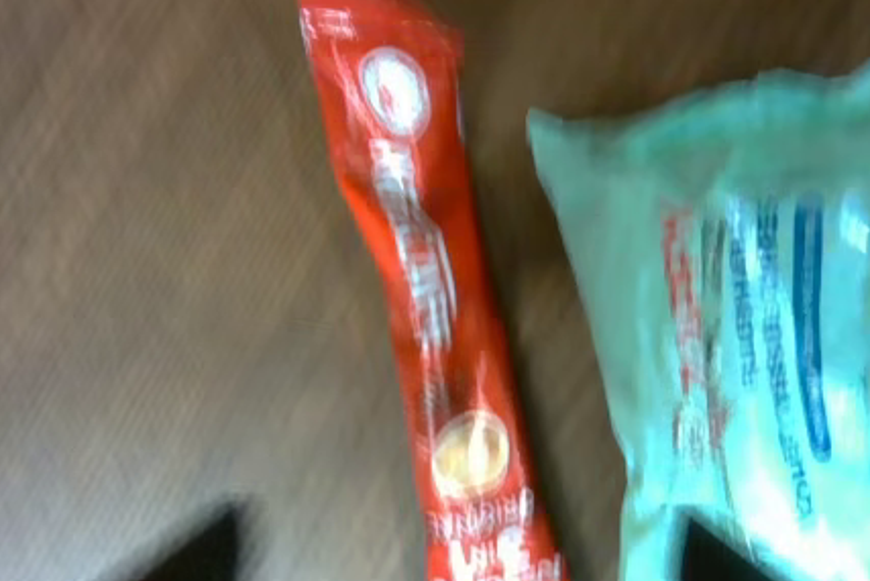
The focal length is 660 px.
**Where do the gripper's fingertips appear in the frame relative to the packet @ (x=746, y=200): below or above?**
Below.

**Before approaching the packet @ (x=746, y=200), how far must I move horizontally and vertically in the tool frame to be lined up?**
54 mm to the right, then 35 mm up.

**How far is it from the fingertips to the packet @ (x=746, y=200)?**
About 80 mm.

